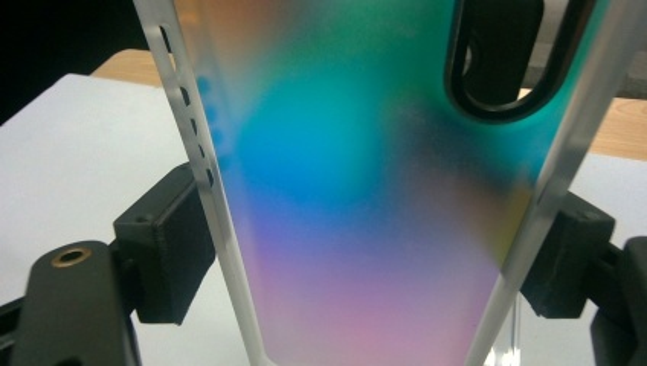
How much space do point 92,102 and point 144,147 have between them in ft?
0.537

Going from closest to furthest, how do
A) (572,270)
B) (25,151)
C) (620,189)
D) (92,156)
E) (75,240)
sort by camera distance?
(572,270)
(620,189)
(75,240)
(92,156)
(25,151)

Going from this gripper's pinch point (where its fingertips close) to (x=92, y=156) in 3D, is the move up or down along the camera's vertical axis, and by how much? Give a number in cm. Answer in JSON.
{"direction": "up", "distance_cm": 4.2}

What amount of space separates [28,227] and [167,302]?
0.392 metres

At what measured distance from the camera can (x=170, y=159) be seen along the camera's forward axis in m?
0.372

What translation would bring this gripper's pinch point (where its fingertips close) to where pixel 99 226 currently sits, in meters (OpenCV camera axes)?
(-0.234, 0.035, 0.221)

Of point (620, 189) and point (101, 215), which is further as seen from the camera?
point (101, 215)

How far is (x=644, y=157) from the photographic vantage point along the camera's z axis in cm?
30.1

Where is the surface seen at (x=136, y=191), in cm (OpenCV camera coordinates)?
(-19.8, 0.8, 35.3)

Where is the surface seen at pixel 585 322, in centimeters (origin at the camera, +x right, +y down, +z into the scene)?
(16.3, 8.6, 20.3)

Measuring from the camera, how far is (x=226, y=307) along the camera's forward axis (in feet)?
0.846

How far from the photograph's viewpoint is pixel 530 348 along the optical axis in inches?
7.93

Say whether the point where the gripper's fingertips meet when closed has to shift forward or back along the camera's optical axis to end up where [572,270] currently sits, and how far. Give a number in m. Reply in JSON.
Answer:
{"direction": "back", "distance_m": 0.038}

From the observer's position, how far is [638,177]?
0.865ft

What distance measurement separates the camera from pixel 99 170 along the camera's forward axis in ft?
1.264

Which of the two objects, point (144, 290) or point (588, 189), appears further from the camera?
point (588, 189)

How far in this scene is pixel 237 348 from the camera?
0.781 feet

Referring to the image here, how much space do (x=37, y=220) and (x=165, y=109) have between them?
188 millimetres

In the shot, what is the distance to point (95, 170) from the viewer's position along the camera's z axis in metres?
0.387

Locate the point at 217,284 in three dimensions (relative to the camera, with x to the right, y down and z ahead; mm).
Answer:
(-86, 83, 271)

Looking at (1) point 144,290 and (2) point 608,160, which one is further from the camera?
(2) point 608,160

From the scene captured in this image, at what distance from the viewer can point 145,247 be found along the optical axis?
71 millimetres

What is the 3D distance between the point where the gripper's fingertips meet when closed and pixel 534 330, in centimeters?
17.7

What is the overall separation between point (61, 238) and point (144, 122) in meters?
0.165

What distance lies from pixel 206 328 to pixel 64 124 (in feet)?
1.278

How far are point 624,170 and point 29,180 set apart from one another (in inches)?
24.26

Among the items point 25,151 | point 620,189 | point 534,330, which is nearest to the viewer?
point 534,330
